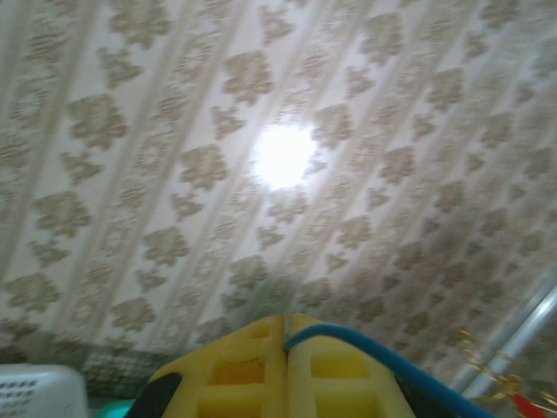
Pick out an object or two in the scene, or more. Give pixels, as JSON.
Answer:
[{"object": "blue cable", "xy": [392, 357]}]

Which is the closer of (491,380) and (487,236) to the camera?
(487,236)

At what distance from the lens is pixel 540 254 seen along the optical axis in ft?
2.50

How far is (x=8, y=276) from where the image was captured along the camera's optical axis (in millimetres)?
461

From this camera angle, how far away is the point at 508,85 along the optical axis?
55.3cm

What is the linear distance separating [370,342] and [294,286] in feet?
1.79

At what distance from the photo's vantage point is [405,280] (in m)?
0.68

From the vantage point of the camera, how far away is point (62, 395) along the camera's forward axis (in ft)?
1.46

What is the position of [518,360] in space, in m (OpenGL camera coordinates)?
(0.577, -0.369, -0.818)

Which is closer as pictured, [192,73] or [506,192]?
[192,73]

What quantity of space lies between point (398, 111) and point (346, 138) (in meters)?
0.09

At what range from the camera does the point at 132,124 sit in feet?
1.40

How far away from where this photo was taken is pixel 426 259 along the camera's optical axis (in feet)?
2.20

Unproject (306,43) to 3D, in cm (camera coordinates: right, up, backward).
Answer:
(3.3, 21.9, -44.3)

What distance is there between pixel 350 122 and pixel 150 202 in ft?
1.02

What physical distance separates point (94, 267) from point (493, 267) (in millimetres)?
781

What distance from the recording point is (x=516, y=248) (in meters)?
0.73

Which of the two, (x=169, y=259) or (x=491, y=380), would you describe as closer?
(x=169, y=259)
